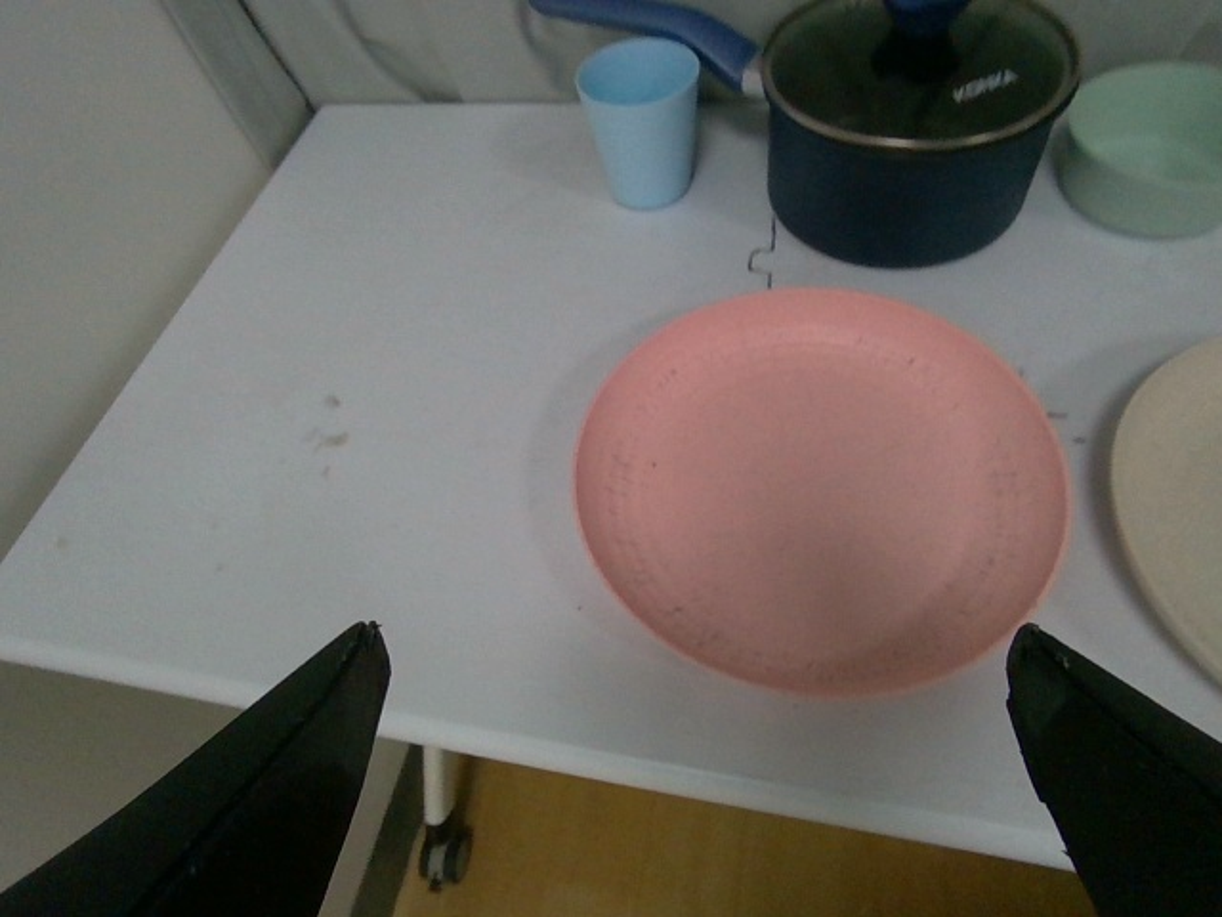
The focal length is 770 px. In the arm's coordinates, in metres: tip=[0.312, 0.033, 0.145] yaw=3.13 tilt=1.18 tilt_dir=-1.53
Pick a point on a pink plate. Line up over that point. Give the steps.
Pink plate: at (821, 488)
Where the gripper would land: (695, 900)
Offset right in the image ≈ 0.074 m
Offset up in the image ≈ 0.182 m
Image right, in the arm's axes = (cos(yaw), sin(yaw)) = (cos(3.13), sin(3.13)) = (-1.000, 0.012)
Image up, in the arm's axes = (-sin(yaw), cos(yaw)) = (-0.012, -1.000)
Move = offset right × image right + offset up × image up = 0.074 × (-1.000, 0.012) + 0.182 × (-0.012, -1.000) = (-0.076, -0.181) m
Goal = tip + move = (0.312, 0.033) + (-0.076, -0.181) = (0.236, -0.148) m
Distance to move = √((-0.076)² + (-0.181)²) = 0.196 m
Already lined up (within 0.02 m)? 0.196 ≥ 0.02, so no
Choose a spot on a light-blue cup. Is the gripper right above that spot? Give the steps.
Light-blue cup: at (638, 119)
Where the gripper would land: (695, 900)
Offset right in the image ≈ -0.011 m
Offset up in the image ≈ 0.403 m
Image right, in the arm's axes = (cos(yaw), sin(yaw)) = (cos(3.13), sin(3.13)) = (-1.000, 0.012)
Image up, in the arm's axes = (-sin(yaw), cos(yaw)) = (-0.012, -1.000)
Move = offset right × image right + offset up × image up = -0.011 × (-1.000, 0.012) + 0.403 × (-0.012, -1.000) = (0.006, -0.403) m
Goal = tip + move = (0.312, 0.033) + (0.006, -0.403) = (0.318, -0.370) m
Distance to move = √(0.006² + (-0.403)²) = 0.403 m
Lined up (within 0.02 m)? 0.403 ≥ 0.02, so no
